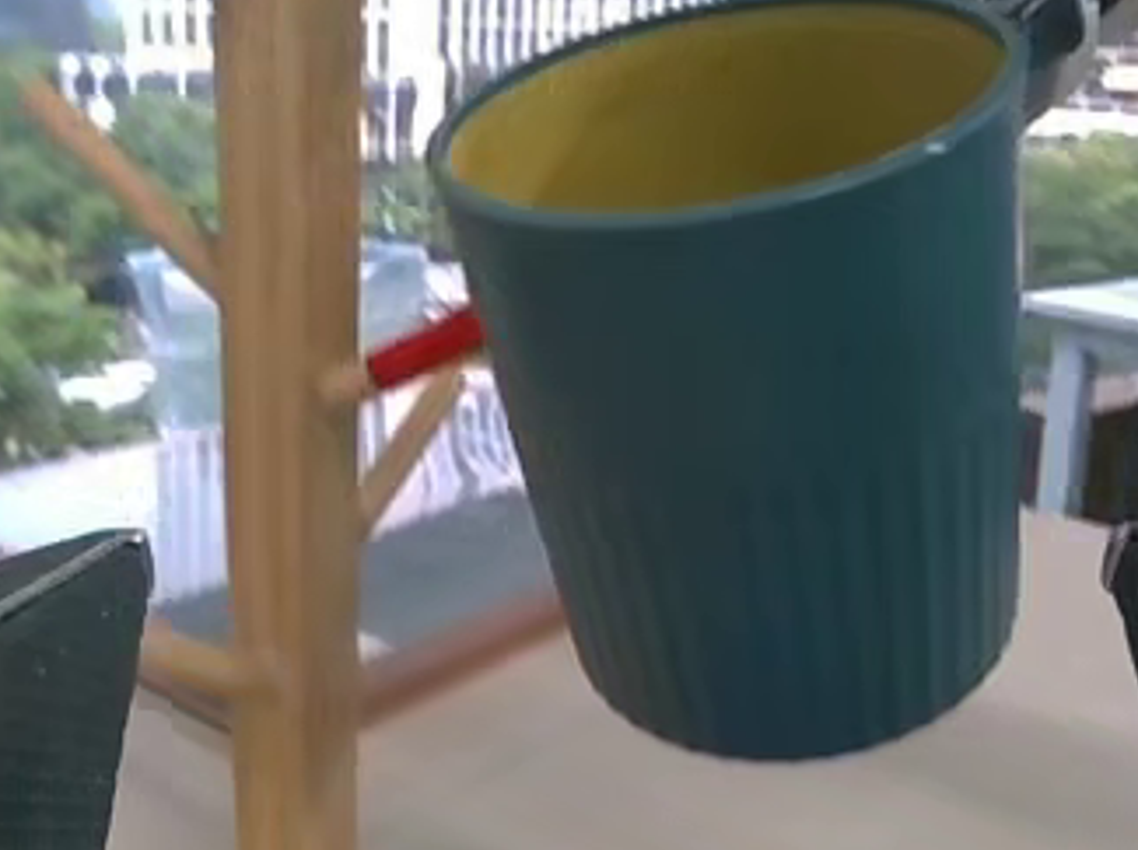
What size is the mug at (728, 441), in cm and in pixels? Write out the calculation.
Actual span: about 12.3 cm
Opposite edges: (728, 5), (728, 753)
Span in pixels = 753 - 5 = 748 px
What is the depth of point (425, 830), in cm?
43.0
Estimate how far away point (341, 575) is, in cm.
29.5
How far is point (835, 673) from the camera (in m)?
0.214
